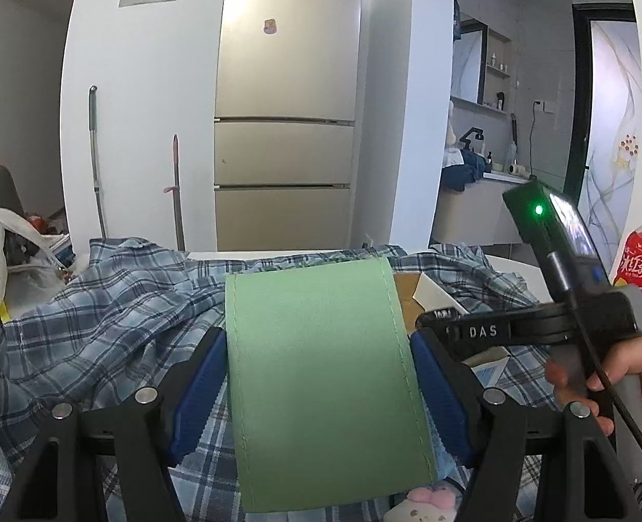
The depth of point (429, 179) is 1.397 m.
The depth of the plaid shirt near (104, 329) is 0.269 m.
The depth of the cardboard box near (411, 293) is 0.416 m.
